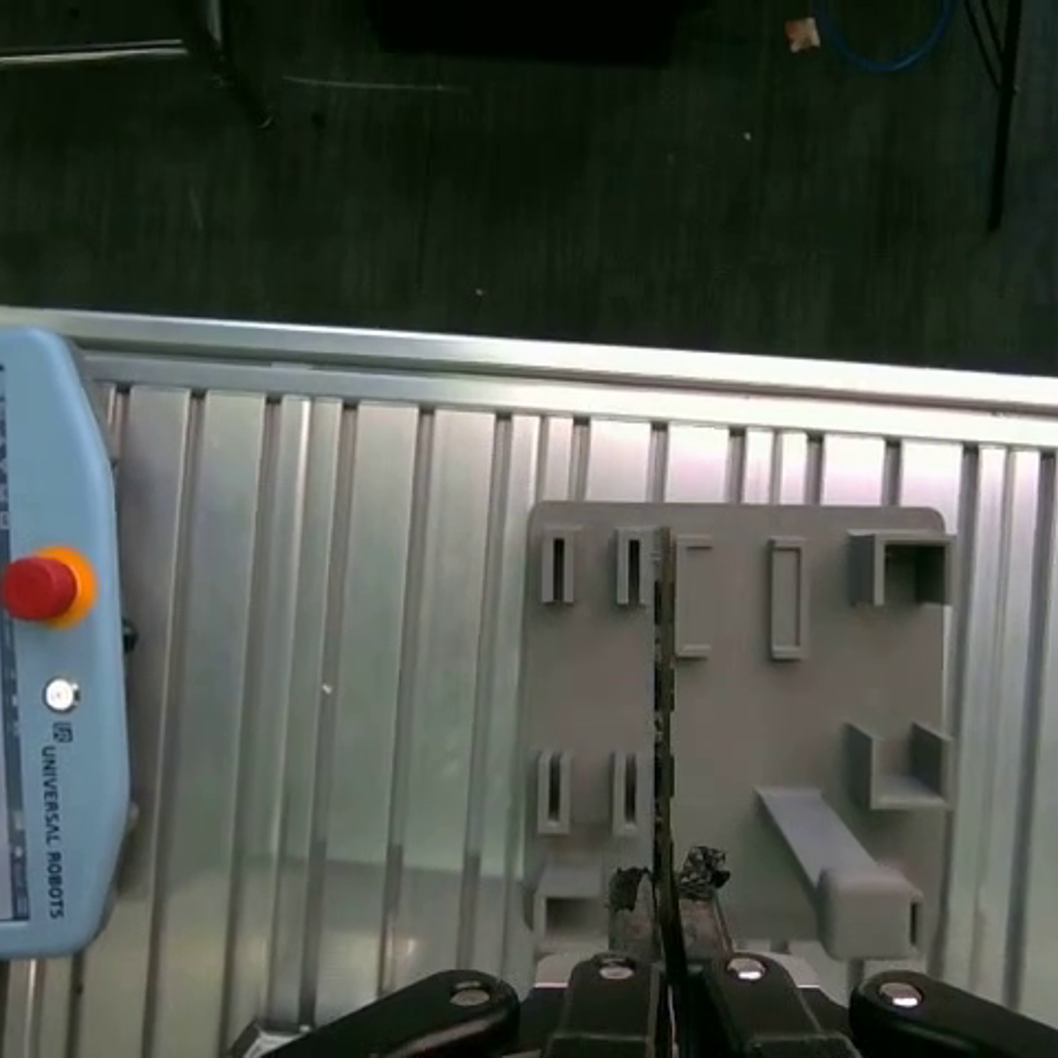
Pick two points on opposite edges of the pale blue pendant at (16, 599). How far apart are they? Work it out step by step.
Actual span: about 29.2 cm
Edges: (16, 329), (16, 959)
Span in the image = 959 - 329 = 630 px
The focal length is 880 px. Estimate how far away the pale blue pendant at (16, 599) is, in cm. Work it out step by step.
Depth = focal length * actual span / span in the image = 880 * 29.2 / 630 = 40.8 cm
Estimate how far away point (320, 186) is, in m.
1.260
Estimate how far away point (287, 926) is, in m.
0.442
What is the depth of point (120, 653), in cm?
40.2
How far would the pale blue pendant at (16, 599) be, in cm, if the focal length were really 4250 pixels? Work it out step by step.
Depth = focal length * actual span / span in the image = 4250 * 29.2 / 630 = 197.0 cm
